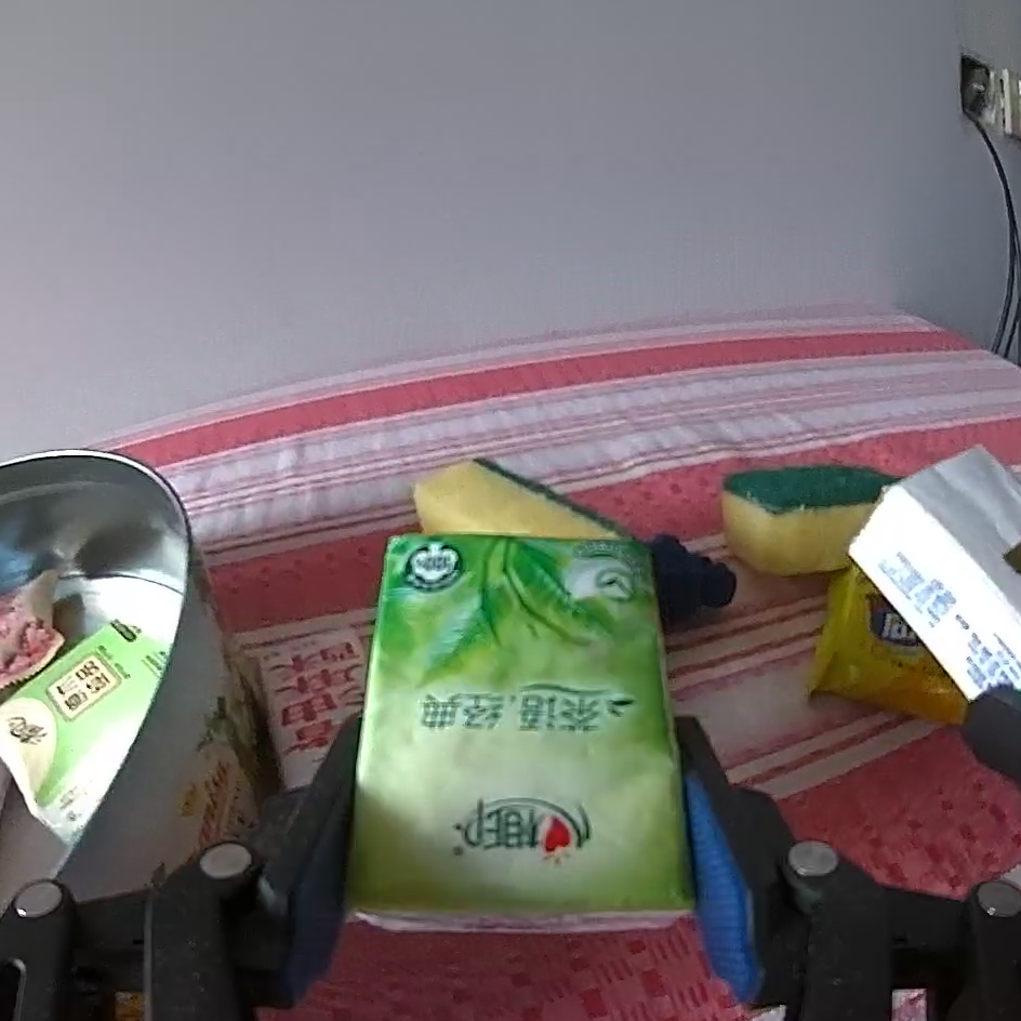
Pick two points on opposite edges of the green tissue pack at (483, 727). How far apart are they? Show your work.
True span ≈ 5.0 cm
Opposite edges: (365, 727), (673, 727)
Span in pixels = 673 - 365 = 308 px
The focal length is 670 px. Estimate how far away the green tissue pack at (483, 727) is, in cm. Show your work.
Distance = focal length · true span / span in pixels = 670 · 5.0 / 308 = 10.9 cm
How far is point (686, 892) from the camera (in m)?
0.088
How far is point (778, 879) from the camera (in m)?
0.073
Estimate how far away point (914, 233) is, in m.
0.482
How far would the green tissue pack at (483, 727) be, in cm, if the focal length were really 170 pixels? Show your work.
Distance = focal length · true span / span in pixels = 170 · 5.0 / 308 = 2.8 cm
